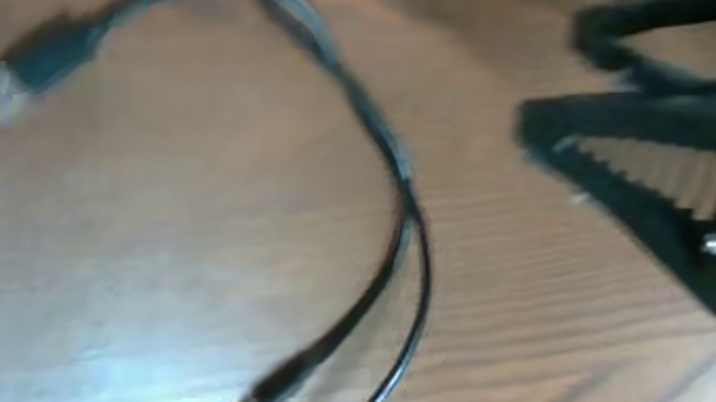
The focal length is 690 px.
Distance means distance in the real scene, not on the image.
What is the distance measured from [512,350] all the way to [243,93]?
0.584 ft

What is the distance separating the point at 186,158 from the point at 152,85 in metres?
0.030

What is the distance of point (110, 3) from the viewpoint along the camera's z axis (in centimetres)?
24.8

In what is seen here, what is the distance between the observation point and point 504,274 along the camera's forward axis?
12.88 inches

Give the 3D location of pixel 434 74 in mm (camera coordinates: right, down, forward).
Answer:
(34, -56, 303)

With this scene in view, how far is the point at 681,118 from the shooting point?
0.155m

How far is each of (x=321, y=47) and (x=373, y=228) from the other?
0.079 metres

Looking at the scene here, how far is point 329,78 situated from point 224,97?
4.5cm

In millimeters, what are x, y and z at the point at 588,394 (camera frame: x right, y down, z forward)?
(122, 102, 355)

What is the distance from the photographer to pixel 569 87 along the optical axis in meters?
0.335

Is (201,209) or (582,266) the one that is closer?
(201,209)

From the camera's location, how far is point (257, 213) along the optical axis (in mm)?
275

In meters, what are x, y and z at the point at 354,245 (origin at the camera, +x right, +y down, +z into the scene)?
(-0.001, 0.019, 0.294)

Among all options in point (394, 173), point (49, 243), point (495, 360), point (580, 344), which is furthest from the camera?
point (580, 344)

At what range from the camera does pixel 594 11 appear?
8.76 inches

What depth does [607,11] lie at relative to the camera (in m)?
0.219

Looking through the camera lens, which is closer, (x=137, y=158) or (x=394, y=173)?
(x=137, y=158)

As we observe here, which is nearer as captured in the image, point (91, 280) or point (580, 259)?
point (91, 280)

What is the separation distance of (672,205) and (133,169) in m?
0.183

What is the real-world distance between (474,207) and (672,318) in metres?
0.151

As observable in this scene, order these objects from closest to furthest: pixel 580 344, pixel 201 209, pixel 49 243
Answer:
1. pixel 49 243
2. pixel 201 209
3. pixel 580 344

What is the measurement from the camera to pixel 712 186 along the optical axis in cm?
16.0

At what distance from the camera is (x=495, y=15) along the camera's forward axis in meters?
0.315
